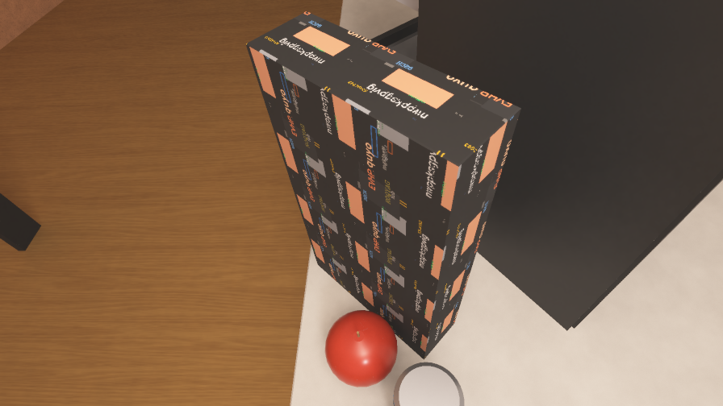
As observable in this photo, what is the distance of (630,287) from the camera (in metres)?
0.474

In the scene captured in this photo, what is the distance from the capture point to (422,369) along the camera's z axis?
30.8cm

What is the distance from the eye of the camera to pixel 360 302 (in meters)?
0.485

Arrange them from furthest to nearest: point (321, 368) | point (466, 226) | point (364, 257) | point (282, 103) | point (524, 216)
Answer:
point (321, 368) → point (524, 216) → point (364, 257) → point (282, 103) → point (466, 226)

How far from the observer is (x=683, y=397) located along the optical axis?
400 millimetres

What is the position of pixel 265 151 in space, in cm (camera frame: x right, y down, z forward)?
(-45.8, -24.5, 189.2)

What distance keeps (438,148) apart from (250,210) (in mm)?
1566

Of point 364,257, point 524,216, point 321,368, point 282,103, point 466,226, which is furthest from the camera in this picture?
point 321,368

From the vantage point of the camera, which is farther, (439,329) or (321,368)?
(321,368)

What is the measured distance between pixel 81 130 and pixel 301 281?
157.1 cm

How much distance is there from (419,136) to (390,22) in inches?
30.81

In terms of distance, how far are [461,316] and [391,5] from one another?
2.529ft

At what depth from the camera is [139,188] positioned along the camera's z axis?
5.913 feet

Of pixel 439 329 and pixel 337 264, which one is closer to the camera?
pixel 439 329

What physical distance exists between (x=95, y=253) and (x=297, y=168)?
5.340 feet

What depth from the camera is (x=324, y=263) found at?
493mm

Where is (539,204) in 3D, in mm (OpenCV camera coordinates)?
(170, 1, 377)

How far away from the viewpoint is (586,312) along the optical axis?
41.8cm

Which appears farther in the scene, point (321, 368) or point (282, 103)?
point (321, 368)

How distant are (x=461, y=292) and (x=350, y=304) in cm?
15.5

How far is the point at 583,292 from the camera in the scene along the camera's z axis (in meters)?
0.391

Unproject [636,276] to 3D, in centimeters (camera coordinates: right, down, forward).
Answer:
(33.6, 9.0, 48.3)

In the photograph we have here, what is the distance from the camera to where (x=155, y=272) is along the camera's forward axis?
5.001ft
